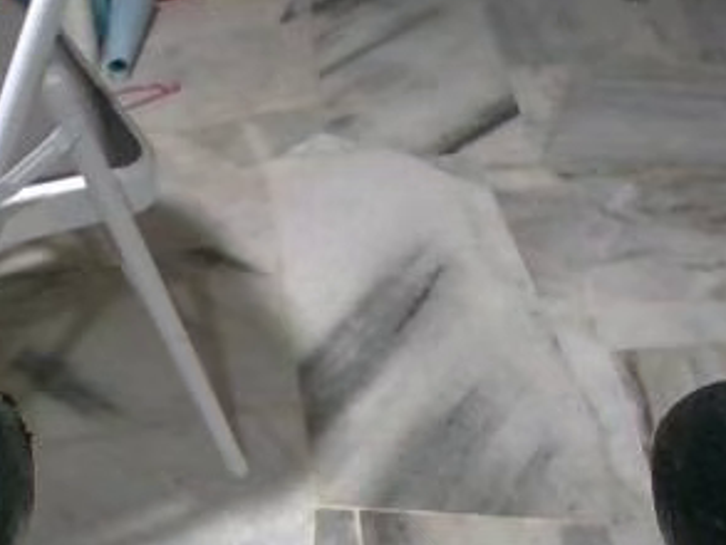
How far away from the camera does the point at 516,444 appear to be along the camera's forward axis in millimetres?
1066

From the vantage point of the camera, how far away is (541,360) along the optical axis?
3.836 ft

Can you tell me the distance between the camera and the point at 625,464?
1049 millimetres

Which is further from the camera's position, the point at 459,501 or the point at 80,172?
the point at 459,501

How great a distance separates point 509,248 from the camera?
1.33m

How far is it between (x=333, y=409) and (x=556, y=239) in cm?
42.5

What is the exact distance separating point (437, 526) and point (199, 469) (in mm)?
250

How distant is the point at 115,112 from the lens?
822 millimetres

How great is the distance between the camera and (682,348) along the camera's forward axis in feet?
3.91

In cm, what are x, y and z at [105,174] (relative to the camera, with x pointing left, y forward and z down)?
(18.5, 72.9, -7.0)

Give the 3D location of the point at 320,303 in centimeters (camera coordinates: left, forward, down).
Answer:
(5.2, 124.0, 3.9)

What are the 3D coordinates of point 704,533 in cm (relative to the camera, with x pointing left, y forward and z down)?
(-3.2, 9.4, 2.4)

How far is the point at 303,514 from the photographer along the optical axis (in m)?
0.98

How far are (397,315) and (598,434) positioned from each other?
279 mm

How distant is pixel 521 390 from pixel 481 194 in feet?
1.25

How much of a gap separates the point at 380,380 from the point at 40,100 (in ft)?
1.78

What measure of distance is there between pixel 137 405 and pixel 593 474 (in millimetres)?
489

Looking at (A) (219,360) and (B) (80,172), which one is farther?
(A) (219,360)

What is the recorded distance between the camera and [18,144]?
71.1cm

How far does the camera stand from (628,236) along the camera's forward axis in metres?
1.36
